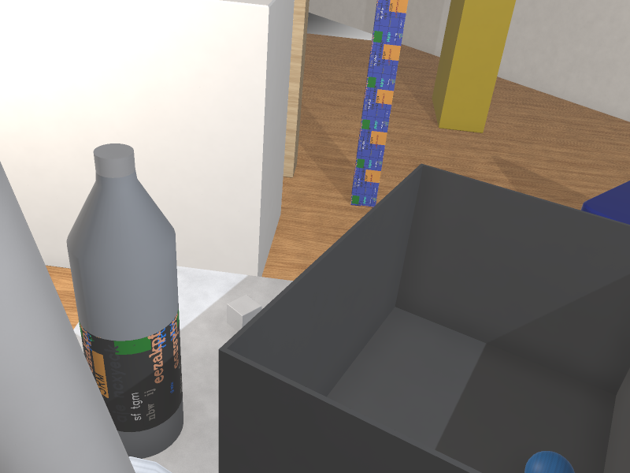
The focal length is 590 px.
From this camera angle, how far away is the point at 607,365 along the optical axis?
2.307ft

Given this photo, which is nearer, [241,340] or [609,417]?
[241,340]

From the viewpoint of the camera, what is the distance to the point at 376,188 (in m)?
2.307

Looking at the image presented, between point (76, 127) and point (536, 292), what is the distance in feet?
4.306

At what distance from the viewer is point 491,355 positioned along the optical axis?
2.478 feet

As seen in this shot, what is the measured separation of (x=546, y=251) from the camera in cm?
68.1

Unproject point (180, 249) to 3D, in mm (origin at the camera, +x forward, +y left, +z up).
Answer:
(1758, 401, -39)

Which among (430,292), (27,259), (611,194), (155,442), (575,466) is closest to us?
(27,259)

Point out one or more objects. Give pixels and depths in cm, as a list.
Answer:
- bottle (129, 303): 48.5 cm

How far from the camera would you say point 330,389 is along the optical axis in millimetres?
675

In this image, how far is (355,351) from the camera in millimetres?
719

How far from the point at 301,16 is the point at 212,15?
848mm

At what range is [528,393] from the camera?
2.308 feet

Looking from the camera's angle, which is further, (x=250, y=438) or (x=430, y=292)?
(x=430, y=292)

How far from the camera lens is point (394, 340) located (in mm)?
764

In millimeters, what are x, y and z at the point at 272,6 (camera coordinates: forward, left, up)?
(1434, 103, 559)

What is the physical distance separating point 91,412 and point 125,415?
265 mm

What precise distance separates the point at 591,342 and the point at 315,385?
339 mm
